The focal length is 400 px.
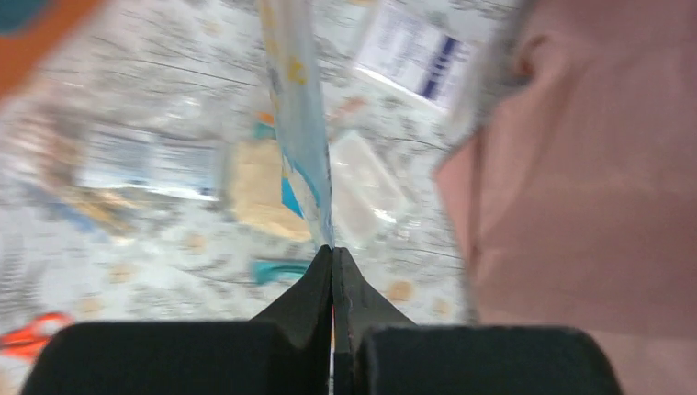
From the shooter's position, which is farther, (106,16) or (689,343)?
(106,16)

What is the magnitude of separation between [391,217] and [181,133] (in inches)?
7.52

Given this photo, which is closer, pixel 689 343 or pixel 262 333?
pixel 262 333

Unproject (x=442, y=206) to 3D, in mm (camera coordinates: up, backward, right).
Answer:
(-8, -368, 86)

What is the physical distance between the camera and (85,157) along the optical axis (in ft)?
0.953

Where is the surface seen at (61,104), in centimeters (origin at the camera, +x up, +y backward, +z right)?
(7.2, -30.0, -22.3)

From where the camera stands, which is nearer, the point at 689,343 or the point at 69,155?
the point at 689,343

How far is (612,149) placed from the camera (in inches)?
10.00

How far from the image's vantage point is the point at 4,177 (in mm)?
290

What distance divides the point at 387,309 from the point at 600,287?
22.3cm

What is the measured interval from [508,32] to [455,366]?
41.8cm

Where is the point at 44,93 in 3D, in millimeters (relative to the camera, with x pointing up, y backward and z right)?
(80, -297, -234)

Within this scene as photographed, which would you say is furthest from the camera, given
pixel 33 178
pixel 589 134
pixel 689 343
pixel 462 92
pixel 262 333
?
pixel 462 92

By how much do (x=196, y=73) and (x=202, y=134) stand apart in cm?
5.0

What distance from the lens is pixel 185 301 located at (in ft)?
1.047

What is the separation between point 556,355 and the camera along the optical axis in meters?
0.032

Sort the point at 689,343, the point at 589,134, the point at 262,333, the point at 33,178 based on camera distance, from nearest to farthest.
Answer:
the point at 262,333 < the point at 689,343 < the point at 589,134 < the point at 33,178

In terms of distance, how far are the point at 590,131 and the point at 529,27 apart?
14.1 cm

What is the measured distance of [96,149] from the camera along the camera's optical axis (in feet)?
0.959

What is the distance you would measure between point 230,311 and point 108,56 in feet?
0.744

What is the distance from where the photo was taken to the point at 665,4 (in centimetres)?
24.0

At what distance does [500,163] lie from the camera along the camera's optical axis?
1.092 feet

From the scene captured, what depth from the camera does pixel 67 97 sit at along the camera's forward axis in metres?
0.301
